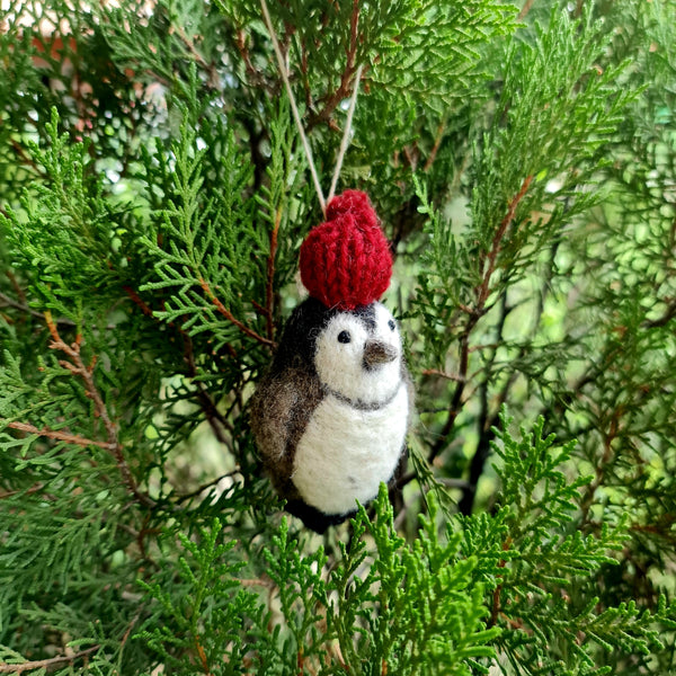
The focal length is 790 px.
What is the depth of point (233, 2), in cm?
25.0
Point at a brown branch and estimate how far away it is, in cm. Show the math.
Position in the image: (476, 316)
Edge pixels: (430, 460), (527, 176)
Size in the image = √((527 − 430)² + (460 − 176)²) = 300 px
Actual size ≈ 10.9 cm
Distance = focal length × actual size ÷ size in the image = 790 × 10.9 ÷ 300 = 28.7 cm
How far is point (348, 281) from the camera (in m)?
0.230
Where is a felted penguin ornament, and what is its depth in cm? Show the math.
Position in the image: (336, 376)
Edge pixels: (319, 532), (356, 190)
Size in the image = √((356 − 319)² + (532 − 190)²) = 344 px
Actual size ≈ 10.3 cm
Distance = focal length × actual size ÷ size in the image = 790 × 10.3 ÷ 344 = 23.7 cm
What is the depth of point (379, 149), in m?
0.288
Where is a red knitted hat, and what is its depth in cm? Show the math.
Position in the image: (347, 255)
Edge pixels: (341, 309), (354, 190)
Size in the image = √((354 − 341)² + (309 − 190)²) = 120 px
Actual size ≈ 3.5 cm
Distance = focal length × actual size ÷ size in the image = 790 × 3.5 ÷ 120 = 23.0 cm
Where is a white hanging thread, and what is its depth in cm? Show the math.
Position in the image: (346, 133)
Edge pixels: (327, 203), (361, 64)
Size in the image = √((361 − 327)² + (203 − 64)²) = 143 px
Actual size ≈ 4.5 cm
Distance = focal length × actual size ÷ size in the image = 790 × 4.5 ÷ 143 = 24.9 cm
